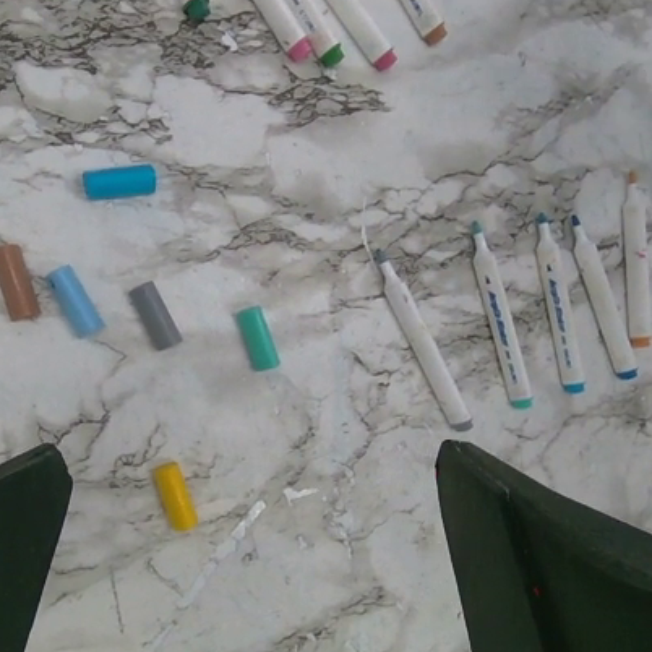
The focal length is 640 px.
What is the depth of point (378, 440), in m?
0.343
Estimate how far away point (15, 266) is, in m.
0.261
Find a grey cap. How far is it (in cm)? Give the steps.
Pixel: (148, 302)
Edges: (139, 285), (170, 346)
Size in pixels = sqrt((170 - 139)^2 + (346 - 285)^2) = 68 px
True size: about 3.0 cm
Depth = focal length * true size / size in pixels = 640 * 3.0 / 68 = 28.2 cm
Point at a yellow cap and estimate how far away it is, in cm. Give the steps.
Pixel: (175, 498)
Edges: (163, 464), (187, 530)
Size in pixels = sqrt((187 - 163)^2 + (530 - 464)^2) = 70 px
True size: about 3.2 cm
Depth = focal length * true size / size in pixels = 640 * 3.2 / 70 = 29.3 cm
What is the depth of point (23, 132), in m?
0.269
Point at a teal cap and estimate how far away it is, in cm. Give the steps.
Pixel: (252, 323)
Edges: (247, 308), (267, 368)
Size in pixels = sqrt((267 - 247)^2 + (368 - 308)^2) = 63 px
True size: about 3.0 cm
Depth = focal length * true size / size in pixels = 640 * 3.0 / 63 = 30.5 cm
